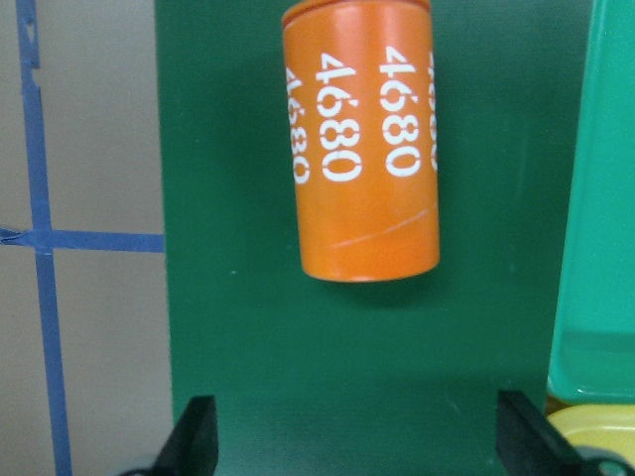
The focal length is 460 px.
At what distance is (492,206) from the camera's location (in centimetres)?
16.9

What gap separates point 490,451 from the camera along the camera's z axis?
0.614 ft

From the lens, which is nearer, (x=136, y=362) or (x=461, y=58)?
(x=461, y=58)

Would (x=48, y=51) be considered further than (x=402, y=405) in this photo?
Yes

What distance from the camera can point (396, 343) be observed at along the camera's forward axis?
0.590 feet

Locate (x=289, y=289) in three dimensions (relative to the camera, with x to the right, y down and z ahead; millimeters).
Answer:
(-12, 20, 177)

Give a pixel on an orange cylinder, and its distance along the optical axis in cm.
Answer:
(362, 148), 13.2 cm

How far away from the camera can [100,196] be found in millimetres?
244

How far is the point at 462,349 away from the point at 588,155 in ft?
0.415

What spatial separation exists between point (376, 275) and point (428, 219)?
2.4 centimetres

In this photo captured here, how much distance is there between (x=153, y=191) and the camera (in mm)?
243

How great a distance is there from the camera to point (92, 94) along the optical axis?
0.234 meters

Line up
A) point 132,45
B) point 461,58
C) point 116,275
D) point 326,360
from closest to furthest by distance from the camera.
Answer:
point 461,58 < point 326,360 < point 132,45 < point 116,275

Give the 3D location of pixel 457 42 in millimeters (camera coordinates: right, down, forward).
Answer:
(48, -68, 159)

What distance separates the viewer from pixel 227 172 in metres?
0.170

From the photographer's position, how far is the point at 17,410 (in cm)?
26.8

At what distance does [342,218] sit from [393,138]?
0.090 ft
